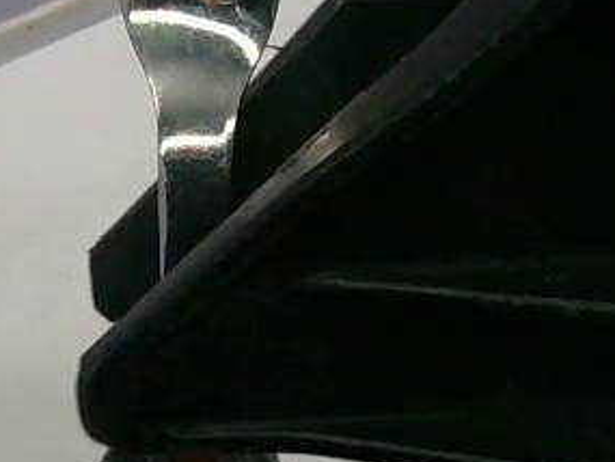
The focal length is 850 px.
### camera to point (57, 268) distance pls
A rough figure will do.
Around 474 millimetres

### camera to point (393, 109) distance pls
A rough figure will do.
Around 96 millimetres

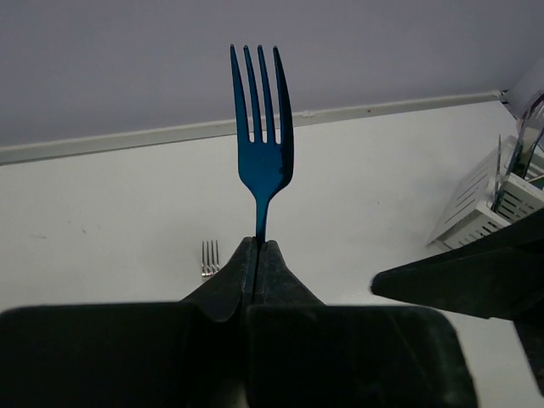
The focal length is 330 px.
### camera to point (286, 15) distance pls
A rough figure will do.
Around 467 millimetres

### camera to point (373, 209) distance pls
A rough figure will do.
Around 569 millimetres

